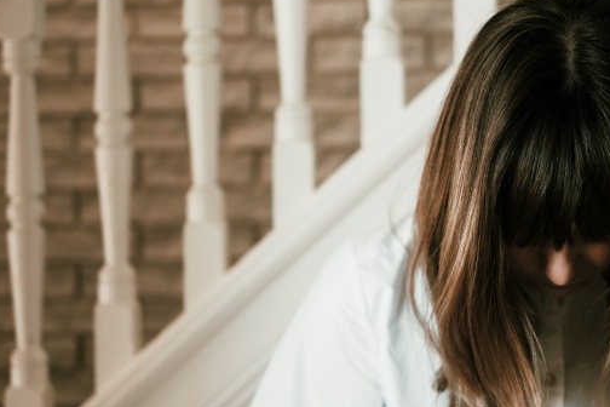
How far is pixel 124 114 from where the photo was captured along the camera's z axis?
1418mm

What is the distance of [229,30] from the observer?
92.8 inches

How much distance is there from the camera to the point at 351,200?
138 cm

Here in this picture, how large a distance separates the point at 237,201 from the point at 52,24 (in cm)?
64

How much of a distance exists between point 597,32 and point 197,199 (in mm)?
689

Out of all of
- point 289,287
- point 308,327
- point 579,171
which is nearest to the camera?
point 579,171

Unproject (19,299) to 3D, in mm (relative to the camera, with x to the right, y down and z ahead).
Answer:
(-420, 142, 1445)

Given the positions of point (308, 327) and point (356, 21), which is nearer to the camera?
point (308, 327)

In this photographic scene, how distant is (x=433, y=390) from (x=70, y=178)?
1.53 metres

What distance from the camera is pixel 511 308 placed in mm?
1049

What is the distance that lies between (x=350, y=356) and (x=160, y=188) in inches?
52.7

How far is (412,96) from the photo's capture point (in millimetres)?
2269

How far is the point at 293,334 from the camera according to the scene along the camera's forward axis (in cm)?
120

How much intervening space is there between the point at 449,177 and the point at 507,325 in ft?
0.60

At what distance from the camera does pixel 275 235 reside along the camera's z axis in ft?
4.60

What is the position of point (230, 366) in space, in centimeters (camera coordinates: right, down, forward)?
(-11, 24, 142)

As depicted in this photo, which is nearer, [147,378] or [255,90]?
[147,378]

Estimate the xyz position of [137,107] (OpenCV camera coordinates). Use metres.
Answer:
(-0.41, -0.24, 2.42)

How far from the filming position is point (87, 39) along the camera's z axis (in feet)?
7.97

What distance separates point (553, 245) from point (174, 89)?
1.61m

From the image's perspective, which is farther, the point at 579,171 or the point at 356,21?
the point at 356,21

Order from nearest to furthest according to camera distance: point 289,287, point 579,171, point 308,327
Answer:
point 579,171 < point 308,327 < point 289,287

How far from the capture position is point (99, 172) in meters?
1.43
